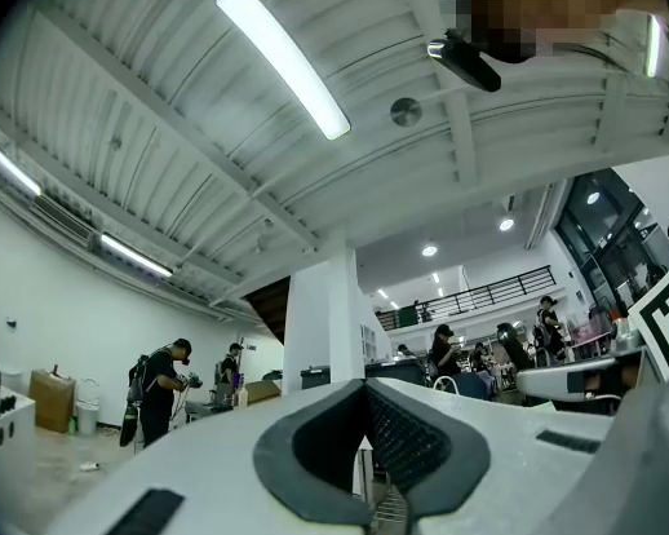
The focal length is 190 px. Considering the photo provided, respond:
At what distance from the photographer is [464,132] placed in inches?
46.91

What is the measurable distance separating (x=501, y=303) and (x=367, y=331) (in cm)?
545.3

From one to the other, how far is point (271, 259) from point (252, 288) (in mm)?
720

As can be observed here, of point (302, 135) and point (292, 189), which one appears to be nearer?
point (302, 135)

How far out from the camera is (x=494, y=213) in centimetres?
493.7

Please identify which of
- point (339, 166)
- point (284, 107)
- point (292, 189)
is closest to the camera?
point (284, 107)

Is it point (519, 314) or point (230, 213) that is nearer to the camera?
point (230, 213)

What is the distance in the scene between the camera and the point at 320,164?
5.740 feet

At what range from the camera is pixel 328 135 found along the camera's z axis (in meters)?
1.204

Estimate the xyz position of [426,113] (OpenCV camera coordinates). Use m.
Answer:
(0.708, -1.288, 1.271)

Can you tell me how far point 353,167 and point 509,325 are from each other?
1.950 meters

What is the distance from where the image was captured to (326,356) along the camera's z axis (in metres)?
2.512

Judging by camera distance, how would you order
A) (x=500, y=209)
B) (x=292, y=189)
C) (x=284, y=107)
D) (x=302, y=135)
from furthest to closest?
(x=500, y=209), (x=292, y=189), (x=302, y=135), (x=284, y=107)

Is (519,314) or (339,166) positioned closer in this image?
(339,166)

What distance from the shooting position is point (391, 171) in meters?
1.776

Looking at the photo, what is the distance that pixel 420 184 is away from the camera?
185.3cm

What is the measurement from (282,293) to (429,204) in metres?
2.694

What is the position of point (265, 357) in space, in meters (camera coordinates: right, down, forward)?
(-1.823, 2.272, 4.654)

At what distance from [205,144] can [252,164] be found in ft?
1.504

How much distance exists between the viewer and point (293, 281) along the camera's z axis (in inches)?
107.49

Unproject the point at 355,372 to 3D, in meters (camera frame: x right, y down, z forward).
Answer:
(0.161, 0.870, 1.470)

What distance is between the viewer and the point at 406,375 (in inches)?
58.79

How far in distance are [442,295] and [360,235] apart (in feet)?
20.848
